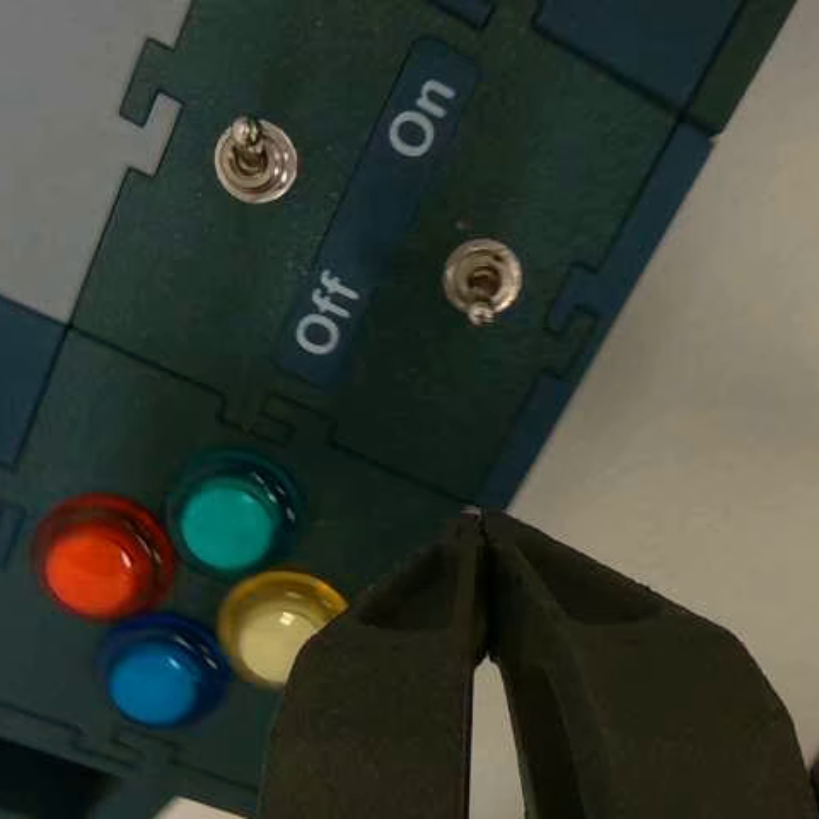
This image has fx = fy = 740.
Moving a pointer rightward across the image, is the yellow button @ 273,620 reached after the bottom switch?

No.

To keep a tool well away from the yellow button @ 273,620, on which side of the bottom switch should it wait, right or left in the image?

Right.

